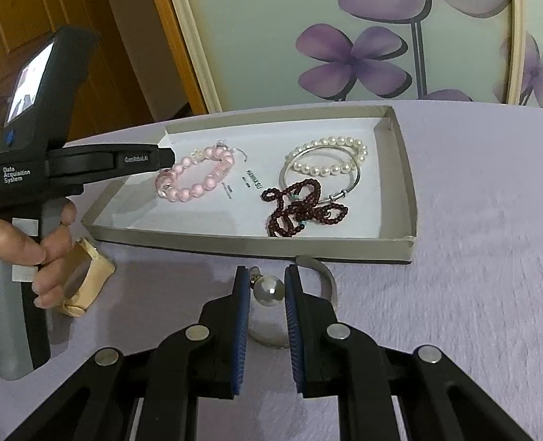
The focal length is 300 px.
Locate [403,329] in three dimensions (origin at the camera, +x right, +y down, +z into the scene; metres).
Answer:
(0.077, 0.065, 0.155)

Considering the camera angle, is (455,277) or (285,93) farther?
(285,93)

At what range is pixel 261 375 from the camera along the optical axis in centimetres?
15.5

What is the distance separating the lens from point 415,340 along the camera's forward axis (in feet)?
0.48

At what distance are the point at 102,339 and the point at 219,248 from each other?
118 mm

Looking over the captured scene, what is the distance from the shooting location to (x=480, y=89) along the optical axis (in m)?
0.56

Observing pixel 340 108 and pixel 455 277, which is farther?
pixel 340 108

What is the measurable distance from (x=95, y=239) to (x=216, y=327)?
252 millimetres

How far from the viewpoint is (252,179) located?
11.25 inches

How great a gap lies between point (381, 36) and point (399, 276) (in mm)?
608

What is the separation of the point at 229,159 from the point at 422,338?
0.25 metres

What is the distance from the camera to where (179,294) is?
8.20 inches

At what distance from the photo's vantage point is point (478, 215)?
195 millimetres

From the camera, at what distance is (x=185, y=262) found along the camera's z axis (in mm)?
229

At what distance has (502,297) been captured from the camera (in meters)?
0.14

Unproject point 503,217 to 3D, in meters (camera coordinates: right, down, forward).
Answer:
(0.186, 0.001, 0.186)

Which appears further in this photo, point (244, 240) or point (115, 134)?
point (115, 134)

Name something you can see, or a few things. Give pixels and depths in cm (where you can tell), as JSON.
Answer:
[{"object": "tray", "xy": [406, 196], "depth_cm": 21.1}, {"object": "wooden door", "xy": [17, 7]}, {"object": "beige cushion", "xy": [87, 283], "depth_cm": 20.5}, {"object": "silver bangle", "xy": [324, 273]}]
